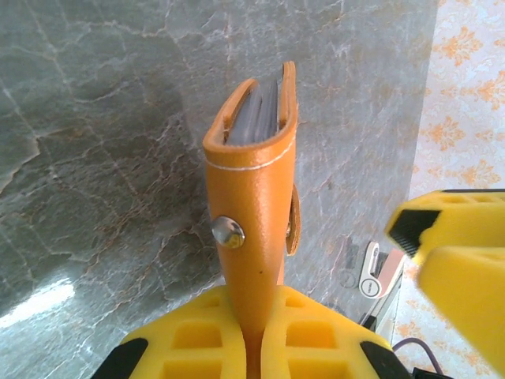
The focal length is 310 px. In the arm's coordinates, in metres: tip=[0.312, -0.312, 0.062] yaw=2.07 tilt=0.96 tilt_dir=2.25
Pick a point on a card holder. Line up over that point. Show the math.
Card holder: at (252, 205)
Where the gripper would land: (150, 258)
Offset right in the picture ≈ -0.024 m (as if seen from straight overhead; perspective puts the point's pixel right of the landing spot)
Offset up in the picture ≈ 0.044 m
Picture right, in the arm's axes = (cos(yaw), sin(yaw)) = (cos(2.07), sin(2.07)) = (-0.479, 0.878)
Picture up, in the arm's axes = (-sin(yaw), cos(yaw)) = (-0.878, -0.479)
Move = offset right * picture right + offset up * picture up = -0.024 * (-0.479, 0.878) + 0.044 * (-0.878, -0.479) = (-0.027, -0.042) m
New position = tip + move = (0.312, -0.312) + (-0.027, -0.042) = (0.285, -0.354) m
Length of the move = sqrt((-0.027)^2 + (-0.042)^2) = 0.050 m
Already lined up (within 0.02 m)? 0.050 >= 0.02, so no
